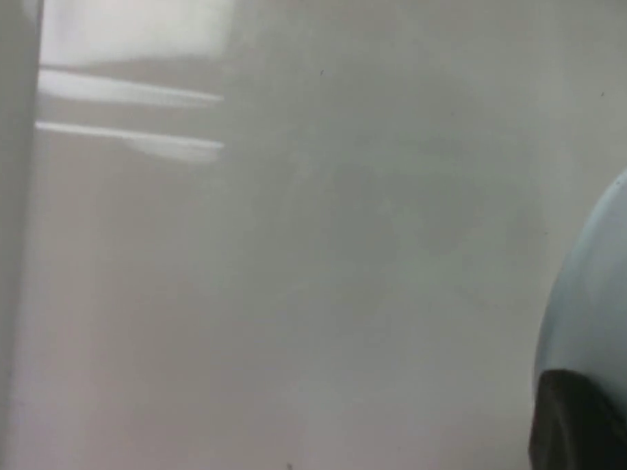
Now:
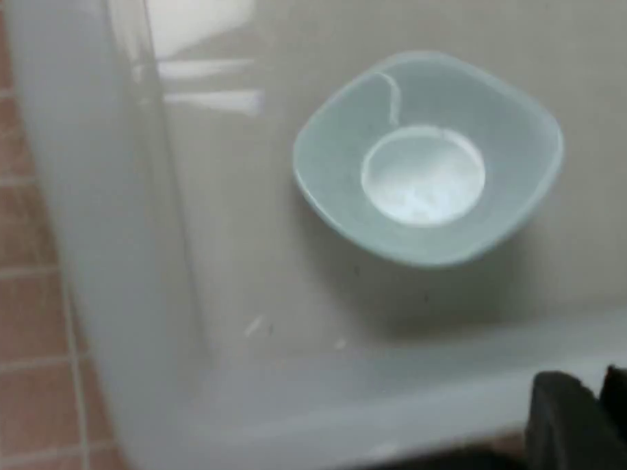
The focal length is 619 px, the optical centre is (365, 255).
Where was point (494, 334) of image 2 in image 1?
out of view
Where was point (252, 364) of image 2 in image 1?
out of view
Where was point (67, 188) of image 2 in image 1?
out of view
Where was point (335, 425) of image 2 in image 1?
out of view
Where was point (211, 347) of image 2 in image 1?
out of view
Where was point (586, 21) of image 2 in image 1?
out of view
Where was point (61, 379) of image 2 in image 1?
out of view
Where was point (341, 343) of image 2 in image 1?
out of view
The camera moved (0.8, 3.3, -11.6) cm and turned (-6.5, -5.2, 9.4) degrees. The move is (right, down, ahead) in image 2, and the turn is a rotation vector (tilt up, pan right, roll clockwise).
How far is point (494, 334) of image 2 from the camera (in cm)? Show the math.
Same point in image 1: out of view, so can't triangulate
Estimated depth ~ 33.4 cm
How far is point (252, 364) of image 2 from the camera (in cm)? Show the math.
Same point in image 1: out of view, so can't triangulate
Estimated depth ~ 30.0 cm
